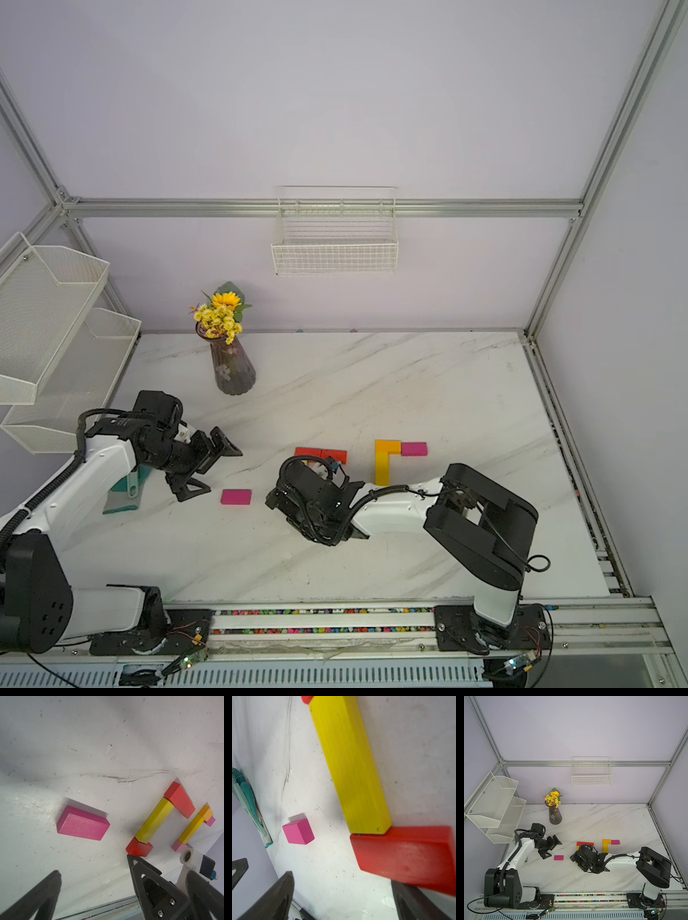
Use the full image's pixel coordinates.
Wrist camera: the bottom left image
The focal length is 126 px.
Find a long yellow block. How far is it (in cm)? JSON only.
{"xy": [155, 820], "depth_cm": 23.1}
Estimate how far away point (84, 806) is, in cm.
15.8
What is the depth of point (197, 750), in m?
0.223
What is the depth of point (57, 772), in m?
0.125
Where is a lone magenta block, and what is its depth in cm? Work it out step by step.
Pixel: (82, 822)
Opposite edges: (59, 818), (104, 833)
Span in the image = √((104 − 59)² + (833 − 818)²) = 47 px
Physical span ≈ 6.1 cm
Distance = focal length × physical span ÷ span in the image = 126 × 6.1 ÷ 47 = 16.4 cm
